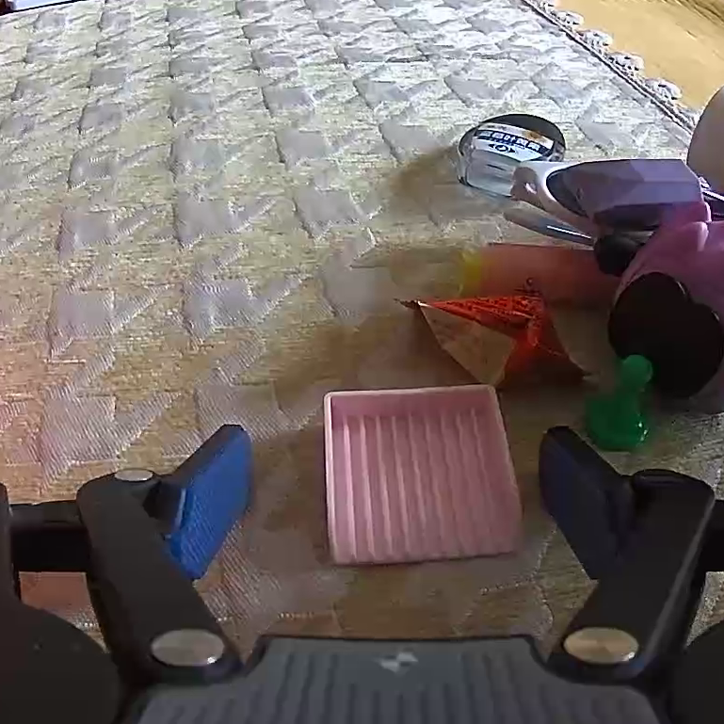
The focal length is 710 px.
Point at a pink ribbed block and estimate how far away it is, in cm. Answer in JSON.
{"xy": [421, 483], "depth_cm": 15.9}
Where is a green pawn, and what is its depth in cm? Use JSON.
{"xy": [615, 415], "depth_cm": 16.8}
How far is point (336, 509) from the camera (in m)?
0.153
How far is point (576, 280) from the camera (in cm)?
19.3
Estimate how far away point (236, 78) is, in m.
0.332
